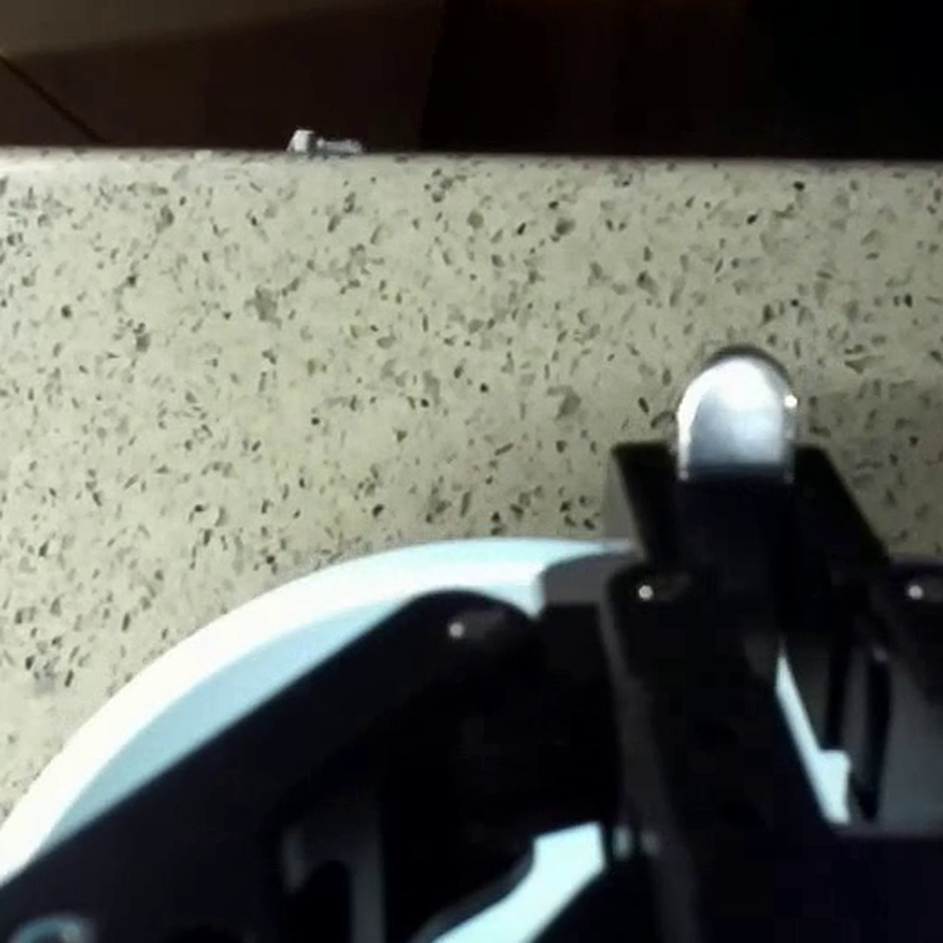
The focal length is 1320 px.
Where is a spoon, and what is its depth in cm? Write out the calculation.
Position in the image: (737, 418)
Endpoints: (736, 351), (736, 476)
Apparent span = 476 − 351 = 125 px
Physical span ≈ 1.5 cm
Distance from the camera = focal length × physical span / apparent span = 1320 × 1.5 / 125 = 15.8 cm
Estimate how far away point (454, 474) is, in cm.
28.8
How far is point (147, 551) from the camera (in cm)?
30.6
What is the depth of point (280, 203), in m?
0.327
